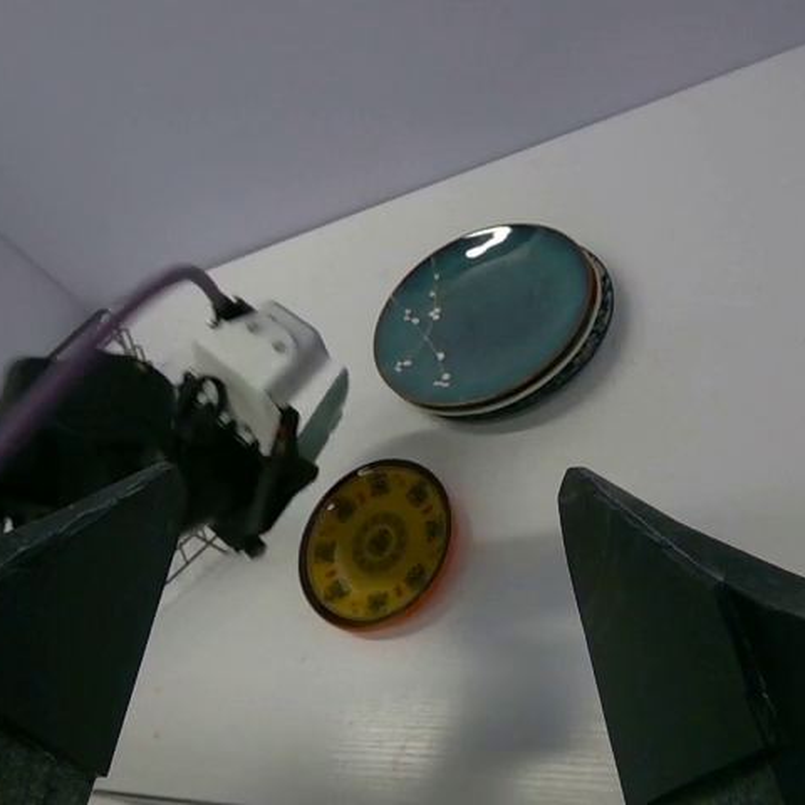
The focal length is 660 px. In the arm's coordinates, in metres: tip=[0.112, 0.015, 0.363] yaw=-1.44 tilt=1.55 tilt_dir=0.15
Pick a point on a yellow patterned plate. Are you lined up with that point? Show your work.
Yellow patterned plate: at (381, 529)
Spot straight below the gripper: (682, 750)
Gap right in the image ~ -0.204 m
Gap up in the image ~ 0.189 m
Image right, in the arm's axes = (cos(yaw), sin(yaw)) = (cos(-1.44), sin(-1.44)) = (0.130, -0.991)
Image up, in the arm's axes = (-sin(yaw), cos(yaw)) = (0.991, 0.130)
Move = gap right * image right + gap up * image up = -0.204 * (0.130, -0.991) + 0.189 * (0.991, 0.130) = (0.161, 0.227) m
Goal = tip + move = (0.112, 0.015) + (0.161, 0.227) = (0.273, 0.242) m
Length of the move = sqrt(0.161**2 + 0.227**2) = 0.278 m
Lined up (within 0.02 m)? 0.278 >= 0.02, so no
